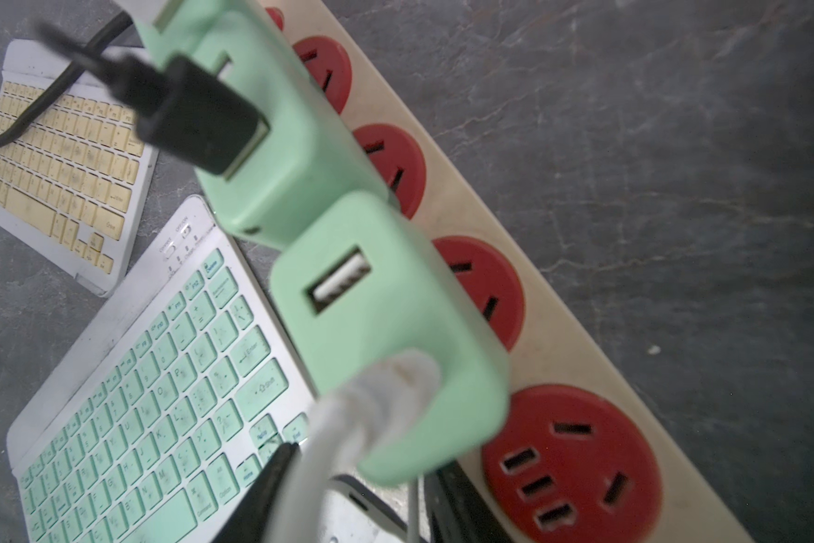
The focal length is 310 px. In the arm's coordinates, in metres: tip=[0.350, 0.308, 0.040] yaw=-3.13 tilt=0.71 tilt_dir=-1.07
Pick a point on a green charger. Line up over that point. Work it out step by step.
Green charger: at (304, 164)
Where the gripper would land: (390, 430)
Gap right in the picture ≈ 0.011 m, ignoring height (the point only appears left of the landing spot because of the viewpoint)
Gap up in the picture ≈ 0.061 m
Picture right, in the arm's axes = (cos(yaw), sin(yaw)) = (cos(-3.13), sin(-3.13)) = (-1.000, -0.012)
Picture up, in the arm's axes = (-sin(yaw), cos(yaw)) = (0.012, -1.000)
Move = gap right × picture right + gap up × picture up = 0.011 × (-1.000, -0.012) + 0.061 × (0.012, -1.000) = (-0.010, -0.061) m
New position = tip + move = (0.350, 0.308) + (-0.010, -0.061) = (0.340, 0.247) m
Length of the move = √((-0.010)² + (-0.061)²) = 0.062 m
Lined up already (within 0.02 m)? 0.062 ≥ 0.02, so no
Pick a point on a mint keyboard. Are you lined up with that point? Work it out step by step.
Mint keyboard: at (180, 422)
Where the gripper would land: (390, 430)
Gap right in the picture ≈ -0.113 m
Gap up in the picture ≈ -0.010 m, ignoring height (the point only appears above the landing spot because of the viewpoint)
Picture right, in the arm's axes = (cos(yaw), sin(yaw)) = (cos(-3.13), sin(-3.13)) = (-1.000, -0.012)
Picture up, in the arm's axes = (-sin(yaw), cos(yaw)) = (0.012, -1.000)
Move = gap right × picture right + gap up × picture up = -0.113 × (-1.000, -0.012) + (-0.010) × (0.012, -1.000) = (0.113, 0.011) m
New position = tip + move = (0.350, 0.308) + (0.113, 0.011) = (0.463, 0.319) m
Length of the move = √(0.113² + 0.011²) = 0.114 m
Lined up (within 0.02 m)? 0.114 ≥ 0.02, so no
